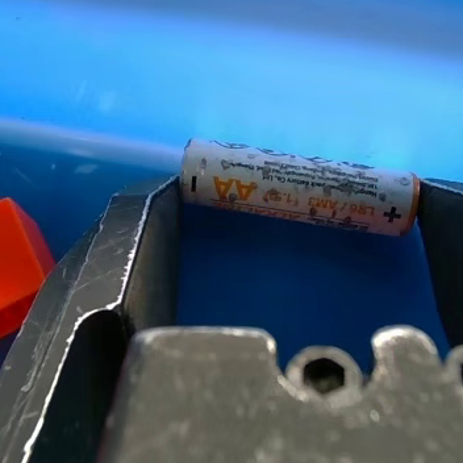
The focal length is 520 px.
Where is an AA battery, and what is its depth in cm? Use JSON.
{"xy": [299, 203], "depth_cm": 10.0}
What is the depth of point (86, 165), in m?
0.11
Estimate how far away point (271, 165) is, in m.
0.10
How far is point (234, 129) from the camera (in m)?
0.11
